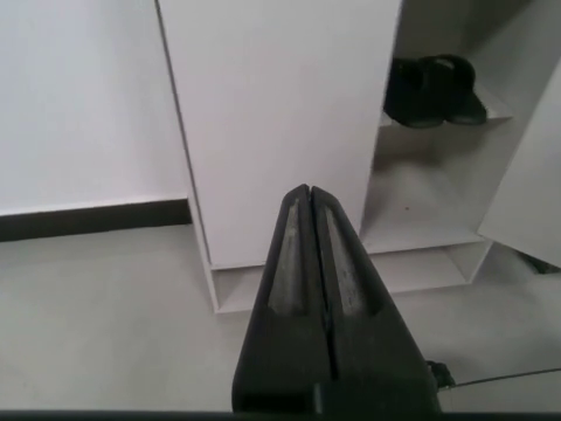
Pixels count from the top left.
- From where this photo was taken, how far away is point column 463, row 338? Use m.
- Looks like 0.59 m.
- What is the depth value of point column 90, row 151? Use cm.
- It's 65 cm away.
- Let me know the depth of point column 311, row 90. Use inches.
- About 16 in from the camera.
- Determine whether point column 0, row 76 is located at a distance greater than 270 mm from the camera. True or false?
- true
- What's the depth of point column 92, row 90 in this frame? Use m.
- Maybe 0.58 m.
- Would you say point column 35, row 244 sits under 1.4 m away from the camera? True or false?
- true
